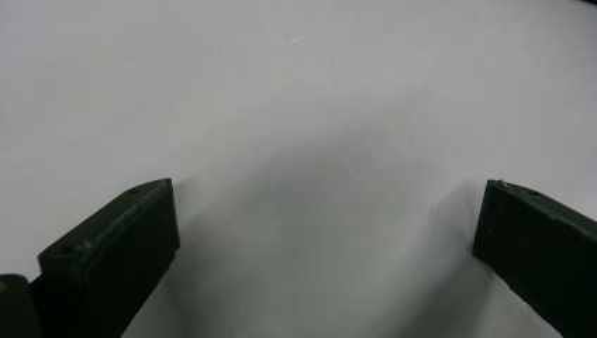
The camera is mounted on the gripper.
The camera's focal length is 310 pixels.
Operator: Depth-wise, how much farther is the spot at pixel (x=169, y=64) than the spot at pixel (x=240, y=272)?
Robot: The gap is 0.036 m.
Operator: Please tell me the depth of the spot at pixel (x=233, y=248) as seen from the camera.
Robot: I'd estimate 0.104 m.
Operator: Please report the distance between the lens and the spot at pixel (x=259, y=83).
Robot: About 0.131 m.
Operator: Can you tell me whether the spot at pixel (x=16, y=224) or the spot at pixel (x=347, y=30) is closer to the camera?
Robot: Should be the spot at pixel (x=16, y=224).
